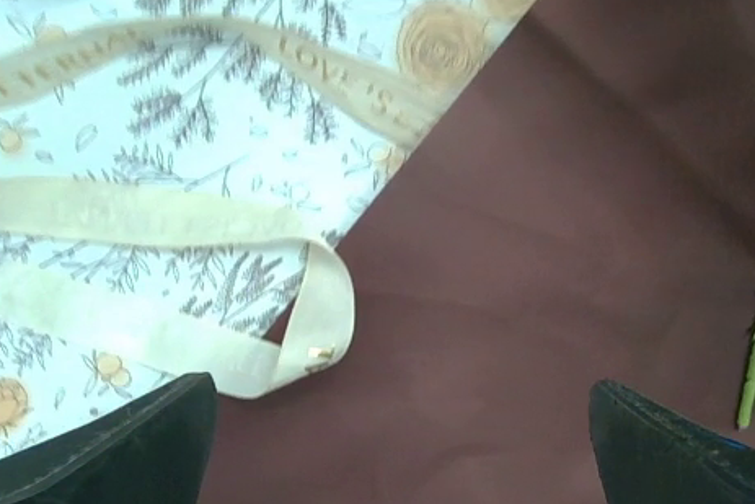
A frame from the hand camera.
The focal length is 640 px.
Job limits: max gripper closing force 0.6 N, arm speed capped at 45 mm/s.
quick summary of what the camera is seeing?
Two dark gripper fingers are over a plain brown surface, with cream ribbon lying across a white floral-patterned sheet on the left.
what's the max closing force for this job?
0.6 N
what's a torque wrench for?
It tightens a bolt or nut to a set torque.
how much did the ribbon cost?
Can't tell the ribbon's price from a photo.
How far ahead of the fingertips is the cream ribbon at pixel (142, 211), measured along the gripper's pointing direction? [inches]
about 5 inches
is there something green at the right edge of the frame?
Yes, a thin green piece.
